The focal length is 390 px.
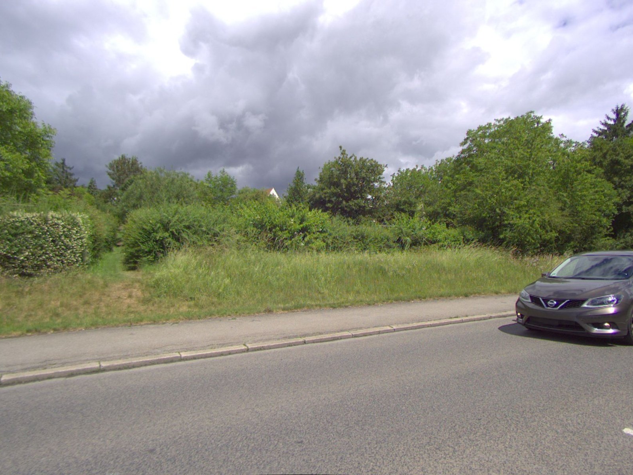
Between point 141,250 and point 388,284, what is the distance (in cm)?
856

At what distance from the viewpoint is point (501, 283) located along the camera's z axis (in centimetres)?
1497

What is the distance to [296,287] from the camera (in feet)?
39.0

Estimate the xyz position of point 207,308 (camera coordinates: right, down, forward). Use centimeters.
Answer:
(-245, 153, 868)

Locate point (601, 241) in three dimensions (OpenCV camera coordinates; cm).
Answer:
(1932, 29, 2705)

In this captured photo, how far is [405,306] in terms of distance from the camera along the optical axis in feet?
31.9

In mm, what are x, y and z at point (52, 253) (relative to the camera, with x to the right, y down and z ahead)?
(-6815, 383, 9814)

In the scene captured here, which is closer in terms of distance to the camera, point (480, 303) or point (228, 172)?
point (480, 303)

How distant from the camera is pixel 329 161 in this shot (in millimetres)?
27805

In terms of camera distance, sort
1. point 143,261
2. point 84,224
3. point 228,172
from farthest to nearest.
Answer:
point 228,172 → point 143,261 → point 84,224

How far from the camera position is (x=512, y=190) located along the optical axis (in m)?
22.4

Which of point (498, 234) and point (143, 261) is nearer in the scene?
point (143, 261)

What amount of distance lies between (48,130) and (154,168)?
12874 millimetres

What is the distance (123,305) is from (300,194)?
83.7ft

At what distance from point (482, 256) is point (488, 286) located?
4.72 m

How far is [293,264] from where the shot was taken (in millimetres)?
13181

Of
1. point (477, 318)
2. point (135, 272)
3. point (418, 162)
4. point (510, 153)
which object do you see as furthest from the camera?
point (418, 162)

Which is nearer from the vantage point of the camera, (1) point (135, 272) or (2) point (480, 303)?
(2) point (480, 303)

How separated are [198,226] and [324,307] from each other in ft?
22.1

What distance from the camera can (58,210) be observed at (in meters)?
9.99

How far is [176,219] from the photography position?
13389 mm

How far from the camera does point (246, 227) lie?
15.3 meters

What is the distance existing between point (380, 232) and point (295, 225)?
5161 millimetres
